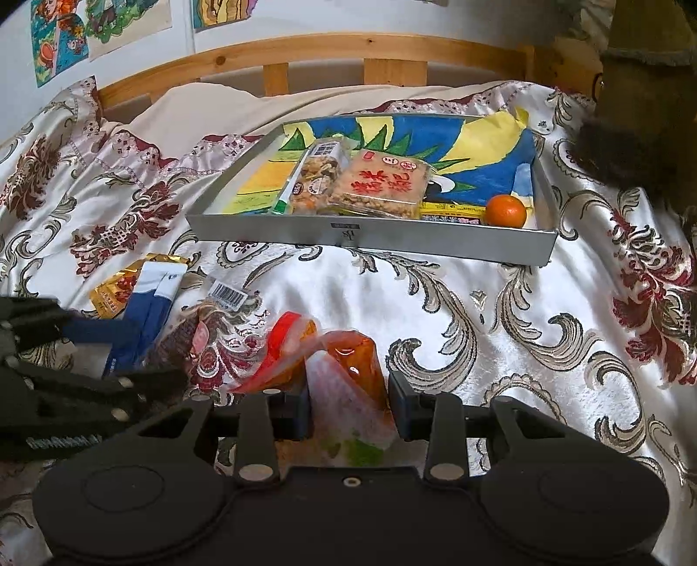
Distance, the wooden headboard at column 348, row 52 to the tangerine at column 505, row 210? Report lengths in centimetres.
=> Estimated: 47.4 centimetres.
Could you estimate how far the orange sachet at column 353, row 365 is from the camera? Report lengths in centimetres.
=> About 12.9 centimetres.
Estimate the real-world distance between the orange sachet at column 353, row 365 and the yellow packet at column 453, row 212. Report lengths in centimetres.
=> Estimated: 19.4 centimetres.
Give me the range from the camera to the rice cake pack at column 384, row 186. Report lengths in centimetres.
=> Maybe 26.3 centimetres.
Less than 30 centimetres between the lens and the tangerine at column 505, row 210? True or false?
=> true
Give me the range from the camera to the nut bar at column 315, row 180. Report lengths in centimetres.
=> Looks like 28.7 centimetres.
closer one? the yellow packet at column 453, row 212 / the wooden headboard at column 348, row 52
=> The closer one is the yellow packet.
Quick one: depth of the grey tray at column 392, row 237? Report lengths in centimetres.
=> That's 25.4 centimetres.
